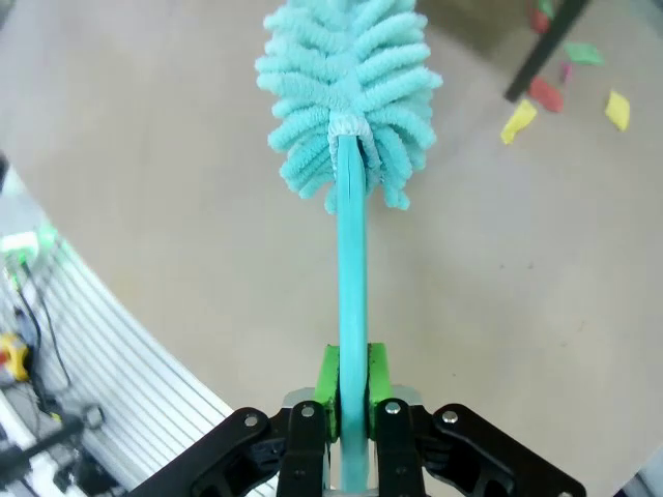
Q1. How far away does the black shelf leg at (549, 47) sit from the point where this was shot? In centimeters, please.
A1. It's about 25.7 cm away.

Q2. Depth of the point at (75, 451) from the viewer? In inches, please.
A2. Approximately 19.5 in.

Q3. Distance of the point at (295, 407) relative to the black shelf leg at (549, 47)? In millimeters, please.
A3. Close to 348 mm.

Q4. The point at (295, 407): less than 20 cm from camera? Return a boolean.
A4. true

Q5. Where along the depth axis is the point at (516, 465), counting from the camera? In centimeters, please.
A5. About 7.5 cm.

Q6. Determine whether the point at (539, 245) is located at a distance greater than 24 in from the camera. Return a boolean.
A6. false

